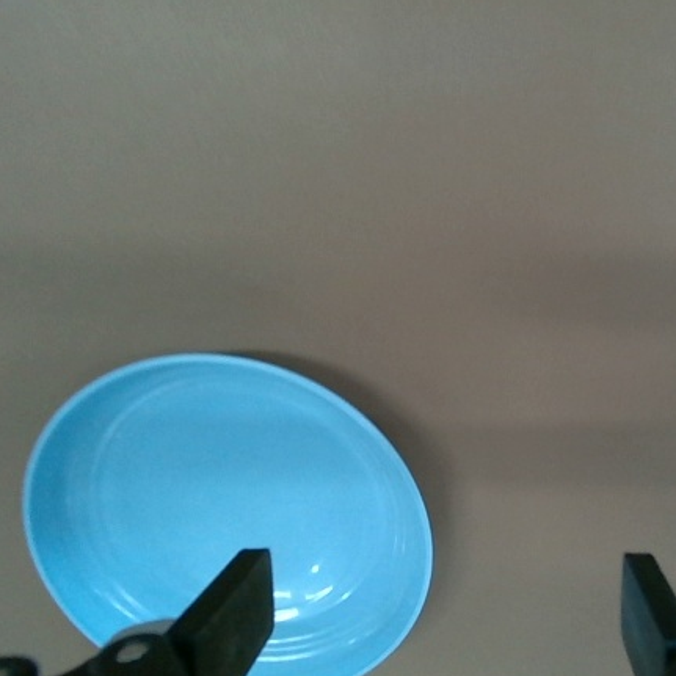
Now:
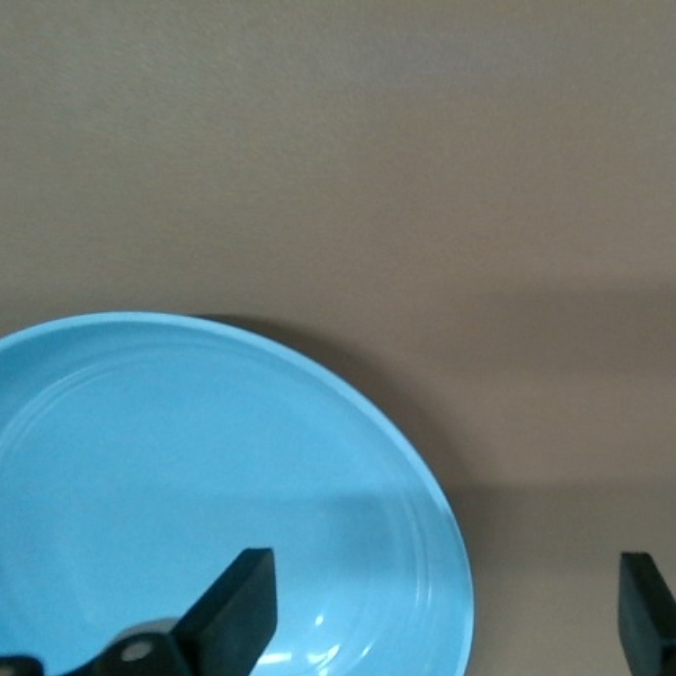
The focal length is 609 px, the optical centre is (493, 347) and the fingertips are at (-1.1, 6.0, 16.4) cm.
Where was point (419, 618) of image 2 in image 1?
[396, 563]
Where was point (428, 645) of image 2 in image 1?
[402, 579]
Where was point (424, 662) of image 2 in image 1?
[398, 592]
